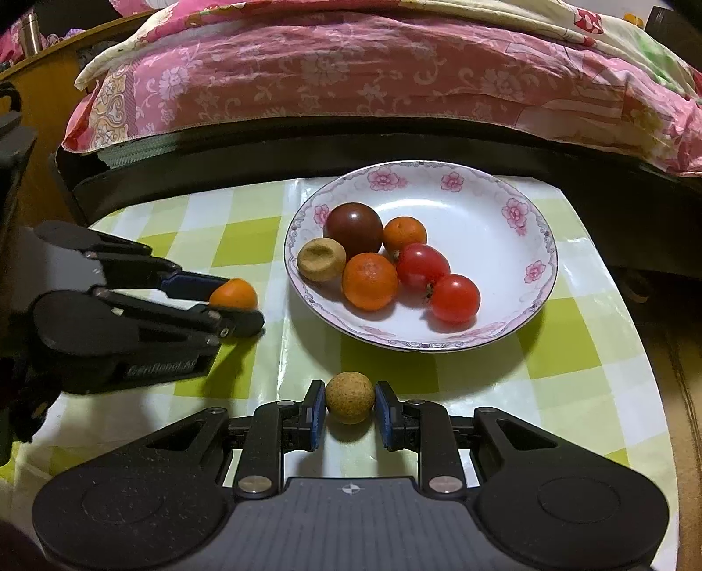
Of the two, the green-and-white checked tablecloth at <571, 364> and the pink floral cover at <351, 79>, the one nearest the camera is the green-and-white checked tablecloth.
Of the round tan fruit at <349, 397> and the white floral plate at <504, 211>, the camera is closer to the round tan fruit.
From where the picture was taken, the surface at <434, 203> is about 256 millimetres away.
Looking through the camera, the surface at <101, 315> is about 101 millimetres away.
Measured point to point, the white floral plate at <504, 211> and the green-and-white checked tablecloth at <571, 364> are 126 millimetres apart.
